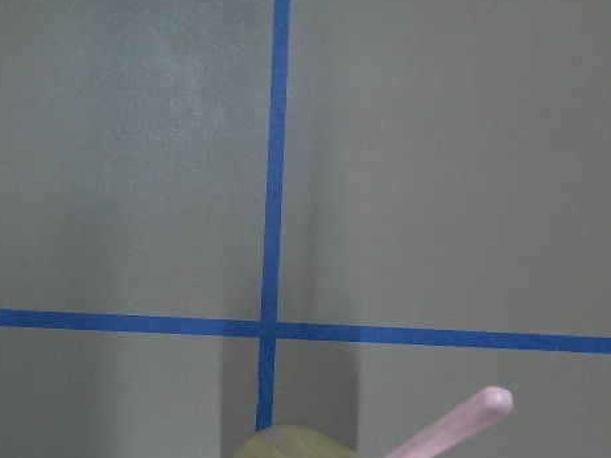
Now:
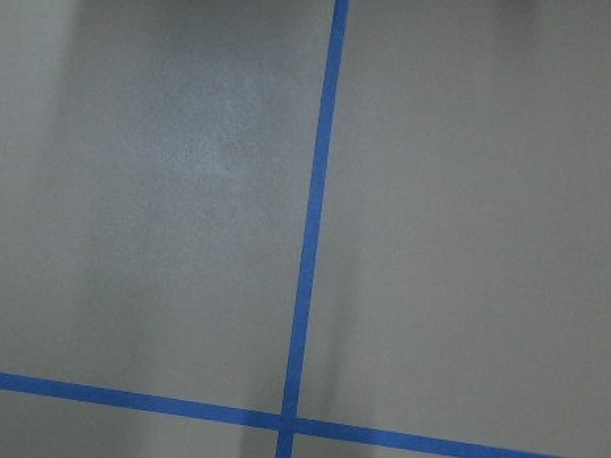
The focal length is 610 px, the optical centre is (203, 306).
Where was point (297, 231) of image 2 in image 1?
[262, 124]
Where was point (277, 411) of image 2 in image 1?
[256, 317]
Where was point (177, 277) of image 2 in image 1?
[137, 188]
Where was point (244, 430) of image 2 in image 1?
[224, 341]
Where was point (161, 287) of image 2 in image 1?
[122, 199]
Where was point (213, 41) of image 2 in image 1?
out of view
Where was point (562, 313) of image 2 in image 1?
[550, 185]
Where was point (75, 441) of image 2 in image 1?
[50, 369]
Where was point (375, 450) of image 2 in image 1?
[361, 347]
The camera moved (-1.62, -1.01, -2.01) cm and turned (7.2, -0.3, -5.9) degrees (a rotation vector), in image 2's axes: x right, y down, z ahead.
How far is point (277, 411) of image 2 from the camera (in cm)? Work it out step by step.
Same point in image 1: (256, 317)
Lens distortion: small
With the camera's turn undone = (256, 317) rotated by (-7.2, 0.3, 5.9) degrees = (254, 400)
Shift in x = 254 − 277 = -23 px
Pixels from centre = 254 − 203 = 51 px
Depth = (focal length × move right − pixels from centre × move ahead) ÷ shift = (610 × (-1.62) − 51 × (-2.01)) ÷ (-23) = (-988.2 − (-102.51)) ÷ (-23) = -885.69 ÷ (-23) = 38.5 cm
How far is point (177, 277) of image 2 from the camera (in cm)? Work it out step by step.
Same point in image 1: (137, 188)
Lens distortion: small
With the camera's turn undone = (137, 188) rotated by (-7.2, 0.3, 5.9) degrees = (150, 260)
Shift in x = 150 − 177 = -27 px
Pixels from centre = 150 − 203 = -53 px
Depth = (focal length × move right − pixels from centre × move ahead) ÷ shift = (610 × (-1.62) − (-53) × (-2.01)) ÷ (-27) = (-988.2 − 106.53) ÷ (-27) = -1094.73 ÷ (-27) = 40.5 cm
